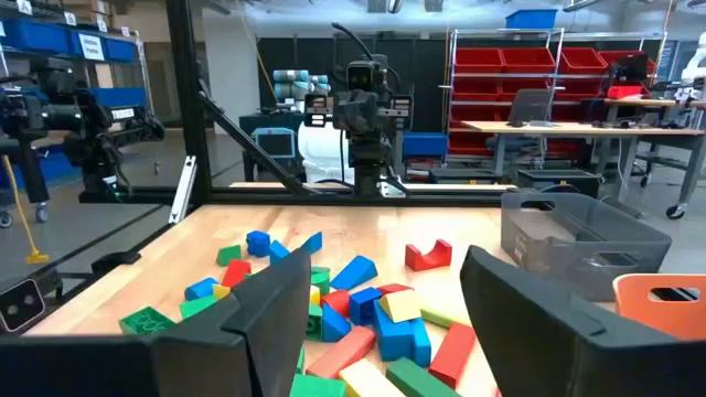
Which one's nearer, the point at x=289, y=203 or the point at x=678, y=375?
the point at x=678, y=375
Is the point at x=2, y=133 more than 0.4m from where the picture was taken? (Y/N)
Y
what is distance of the point at x=562, y=105 to the camera
In m, please. No need to be exact.
3.1m
Can you measure the point at x=562, y=105 to the point at x=289, y=203 in m? No need to be exact.
3.1m
Is the point at x=73, y=35 less than 2m out from the lens? (Y/N)
N
In this picture, how far from the camera is the point at x=6, y=231 in m? No need to be exact.
2.5m
